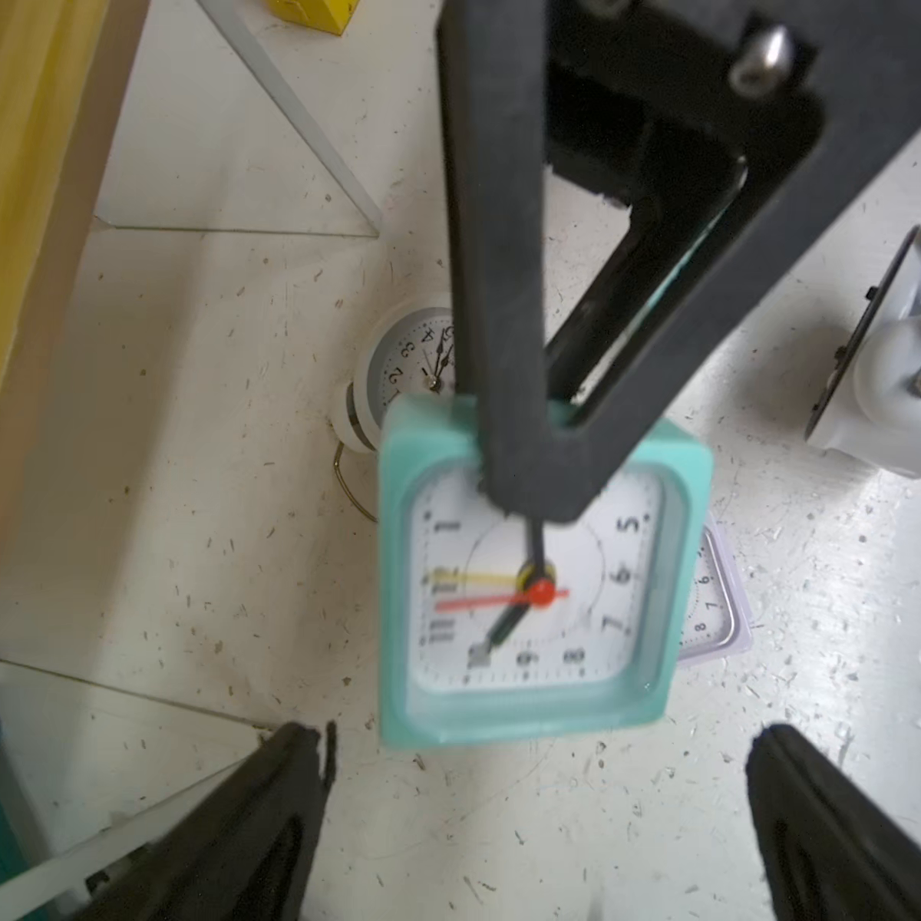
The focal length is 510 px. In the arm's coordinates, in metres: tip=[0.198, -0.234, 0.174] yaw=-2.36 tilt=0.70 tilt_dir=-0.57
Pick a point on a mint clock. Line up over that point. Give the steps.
Mint clock: pixel (532, 615)
Where the gripper would land: (538, 745)
Offset right in the picture ≈ -0.001 m
Offset up in the picture ≈ 0.022 m
Picture right, in the arm's axes = (cos(yaw), sin(yaw)) = (cos(-2.36), sin(-2.36)) = (-0.710, -0.704)
Picture up, in the arm's axes = (-sin(yaw), cos(yaw)) = (0.704, -0.710)
Move = offset right · picture right + offset up · picture up = -0.001 · (-0.710, -0.704) + 0.022 · (0.704, -0.710) = (0.016, -0.015) m
New position = tip + move = (0.198, -0.234) + (0.016, -0.015) = (0.214, -0.249) m
Distance to move = √(0.016² + (-0.015)²) = 0.022 m
Lined up already (within 0.02 m)? 0.022 ≥ 0.02, so no
